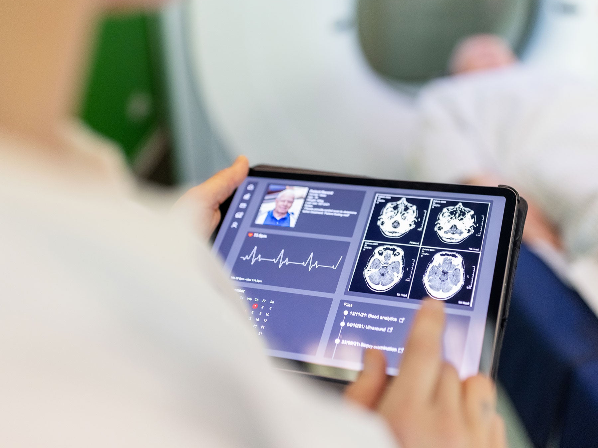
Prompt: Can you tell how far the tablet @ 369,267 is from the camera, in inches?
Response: Roughly 25.4in from the viewpoint.

